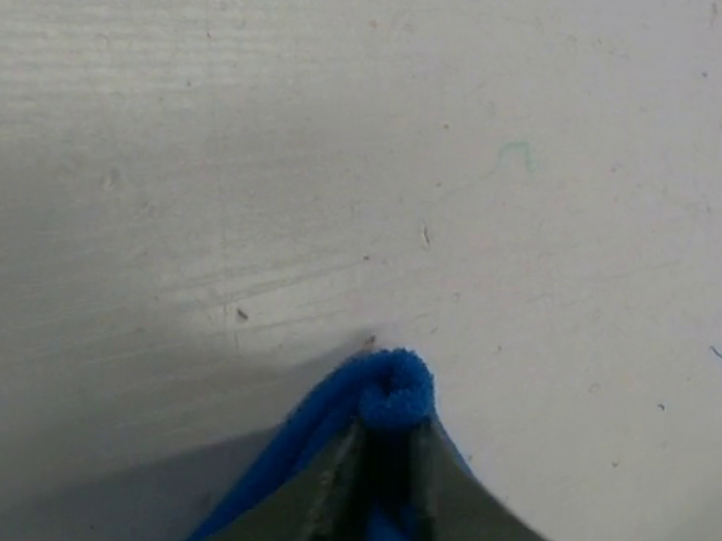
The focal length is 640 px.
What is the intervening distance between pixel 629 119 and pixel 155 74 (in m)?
0.143

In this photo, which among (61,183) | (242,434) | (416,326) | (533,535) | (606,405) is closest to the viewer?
(533,535)

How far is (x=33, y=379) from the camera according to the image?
0.381 ft

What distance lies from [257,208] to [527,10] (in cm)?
9.1

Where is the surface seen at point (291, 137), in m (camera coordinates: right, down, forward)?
(-0.014, -0.027, 0.137)

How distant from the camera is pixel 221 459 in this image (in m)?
0.137

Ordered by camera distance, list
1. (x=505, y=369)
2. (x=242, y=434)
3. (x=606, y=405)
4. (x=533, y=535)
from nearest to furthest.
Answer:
(x=533, y=535)
(x=242, y=434)
(x=505, y=369)
(x=606, y=405)

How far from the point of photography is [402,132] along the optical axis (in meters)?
0.152

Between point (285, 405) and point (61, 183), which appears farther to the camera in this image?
point (285, 405)

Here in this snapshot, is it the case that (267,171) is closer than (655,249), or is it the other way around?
(267,171)

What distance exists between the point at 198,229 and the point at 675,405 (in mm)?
198

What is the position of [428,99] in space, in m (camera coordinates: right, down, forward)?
(0.016, -0.040, 0.154)

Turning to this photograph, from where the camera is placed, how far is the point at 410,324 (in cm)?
16.0

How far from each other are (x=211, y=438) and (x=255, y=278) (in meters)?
0.035

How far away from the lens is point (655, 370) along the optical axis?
0.226 meters

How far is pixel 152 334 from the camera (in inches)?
4.97

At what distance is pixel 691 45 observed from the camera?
21.0cm

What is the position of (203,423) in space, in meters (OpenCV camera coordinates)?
(-0.032, 0.032, 0.134)

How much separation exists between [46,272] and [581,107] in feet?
0.473

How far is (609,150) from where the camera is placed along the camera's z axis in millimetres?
194

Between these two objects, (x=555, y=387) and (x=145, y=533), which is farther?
(x=555, y=387)

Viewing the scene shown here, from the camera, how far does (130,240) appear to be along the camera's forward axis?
12.2 cm

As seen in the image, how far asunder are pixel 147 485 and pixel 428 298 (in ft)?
0.253
